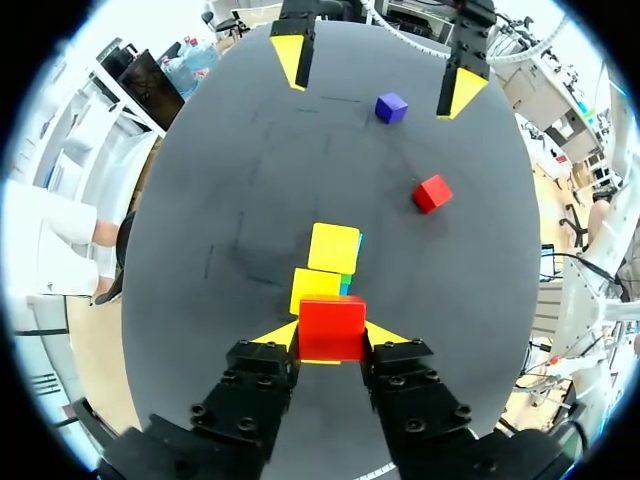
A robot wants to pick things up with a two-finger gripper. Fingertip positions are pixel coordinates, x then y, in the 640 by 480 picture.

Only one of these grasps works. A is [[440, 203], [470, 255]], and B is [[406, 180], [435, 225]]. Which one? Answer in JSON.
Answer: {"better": "B", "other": "finger_hits_object"}

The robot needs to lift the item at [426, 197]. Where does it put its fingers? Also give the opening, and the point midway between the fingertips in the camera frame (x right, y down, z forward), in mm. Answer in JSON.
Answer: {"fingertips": [[414, 174], [443, 221]], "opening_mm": 66, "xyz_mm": [119, -56, 228]}

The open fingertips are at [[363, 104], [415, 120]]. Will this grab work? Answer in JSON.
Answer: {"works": true}

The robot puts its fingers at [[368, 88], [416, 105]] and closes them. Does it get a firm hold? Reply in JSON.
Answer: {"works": false, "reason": "misses"}

